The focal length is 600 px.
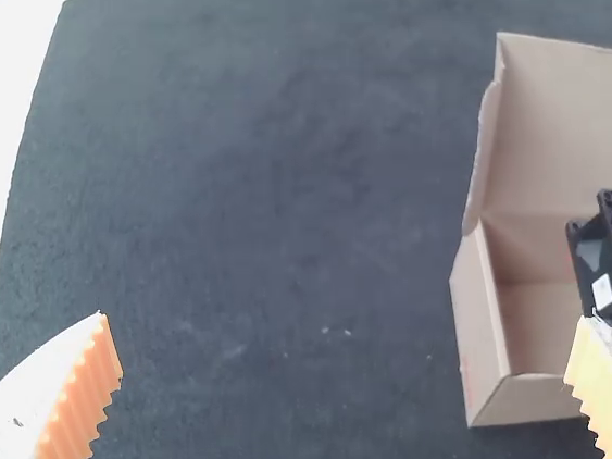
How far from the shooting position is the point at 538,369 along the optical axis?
418mm

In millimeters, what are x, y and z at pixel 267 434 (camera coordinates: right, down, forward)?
(-28, 140, 391)

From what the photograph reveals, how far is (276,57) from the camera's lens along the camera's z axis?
2.177 feet

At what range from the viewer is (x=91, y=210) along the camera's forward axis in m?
0.519

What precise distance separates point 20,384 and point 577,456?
39.2 cm

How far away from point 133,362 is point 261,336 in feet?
0.332

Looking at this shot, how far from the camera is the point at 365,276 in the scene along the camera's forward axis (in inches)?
18.64

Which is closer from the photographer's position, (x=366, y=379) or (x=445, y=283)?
(x=366, y=379)

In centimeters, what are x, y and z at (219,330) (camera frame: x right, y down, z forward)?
(-6.6, 7.5, 44.3)

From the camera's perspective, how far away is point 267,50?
671 mm

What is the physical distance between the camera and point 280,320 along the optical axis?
44.9 centimetres

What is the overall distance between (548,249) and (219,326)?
259mm

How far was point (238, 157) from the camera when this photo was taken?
55.8cm

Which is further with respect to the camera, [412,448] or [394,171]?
[394,171]

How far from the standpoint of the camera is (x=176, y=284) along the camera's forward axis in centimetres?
46.9

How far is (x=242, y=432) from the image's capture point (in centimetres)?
39.2

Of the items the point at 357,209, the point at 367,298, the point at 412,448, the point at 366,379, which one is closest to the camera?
the point at 412,448

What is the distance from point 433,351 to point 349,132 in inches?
9.60

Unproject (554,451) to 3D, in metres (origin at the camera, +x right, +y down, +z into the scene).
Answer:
(0.177, 0.161, 0.373)

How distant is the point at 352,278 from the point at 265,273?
0.069 metres

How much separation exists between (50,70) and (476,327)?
1.936 ft

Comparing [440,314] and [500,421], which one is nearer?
[500,421]

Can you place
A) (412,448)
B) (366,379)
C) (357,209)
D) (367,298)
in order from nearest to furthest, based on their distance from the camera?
1. (412,448)
2. (366,379)
3. (367,298)
4. (357,209)
